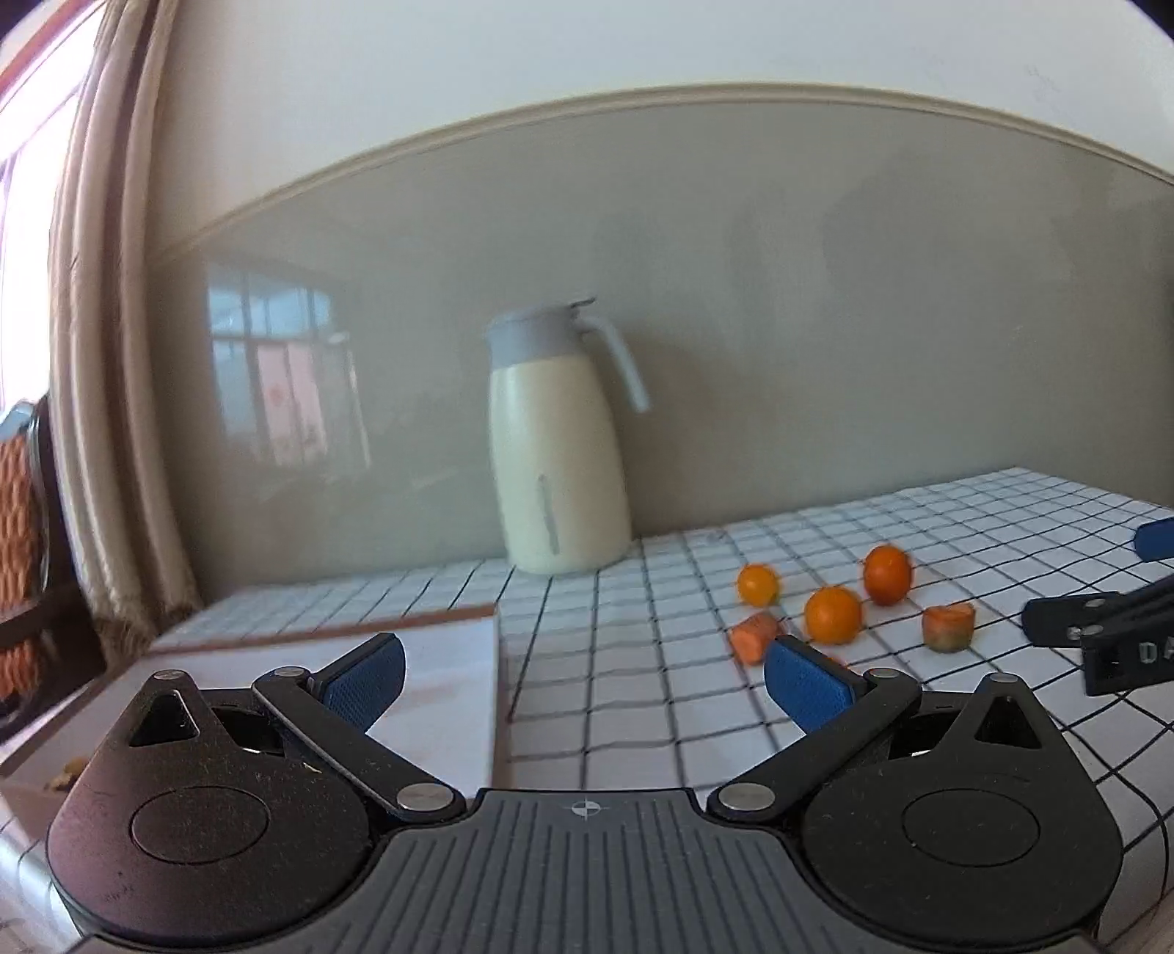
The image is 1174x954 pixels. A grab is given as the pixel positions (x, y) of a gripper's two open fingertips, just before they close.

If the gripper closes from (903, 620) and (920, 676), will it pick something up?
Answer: No

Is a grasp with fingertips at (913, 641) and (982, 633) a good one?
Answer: Yes

